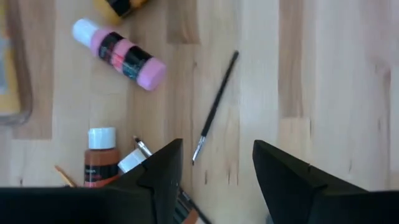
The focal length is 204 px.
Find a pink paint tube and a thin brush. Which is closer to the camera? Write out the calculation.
Pink paint tube: pixel (119, 52), depth ≈ 20.3 cm
Thin brush: pixel (215, 107), depth ≈ 23.3 cm
Comparison: 20.3 < 23.3
Closer: pink paint tube
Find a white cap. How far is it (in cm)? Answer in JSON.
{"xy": [101, 138], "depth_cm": 20.7}
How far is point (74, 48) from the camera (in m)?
0.24
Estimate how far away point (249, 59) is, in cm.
23.5
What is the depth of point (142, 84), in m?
0.21
